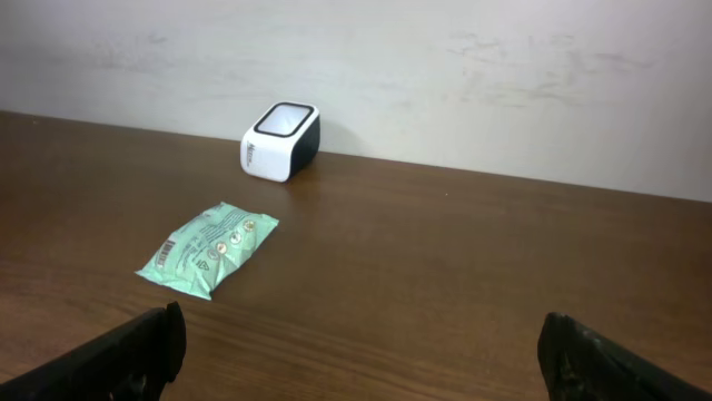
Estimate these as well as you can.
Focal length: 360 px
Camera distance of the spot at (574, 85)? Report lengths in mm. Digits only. 512
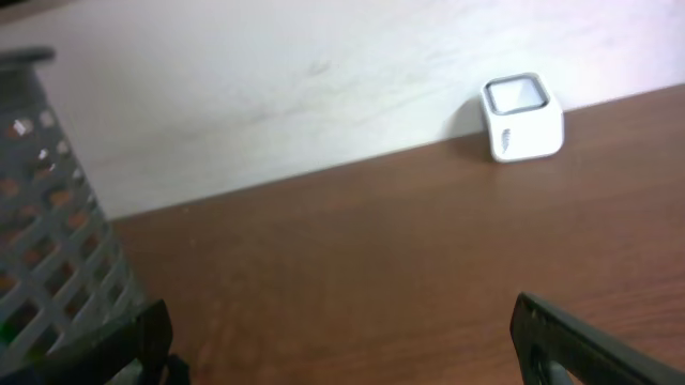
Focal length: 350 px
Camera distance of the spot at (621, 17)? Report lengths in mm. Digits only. 522
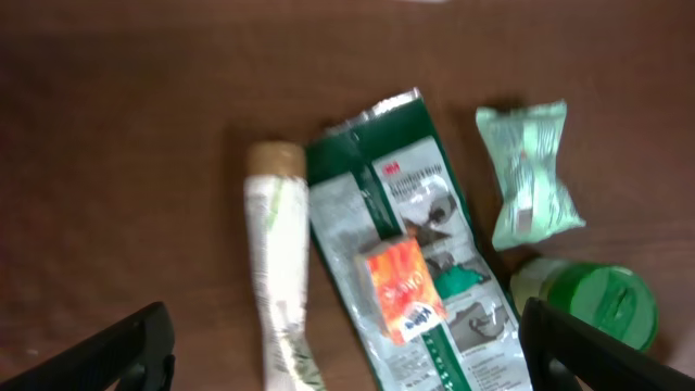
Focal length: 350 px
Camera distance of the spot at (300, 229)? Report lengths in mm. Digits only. 277
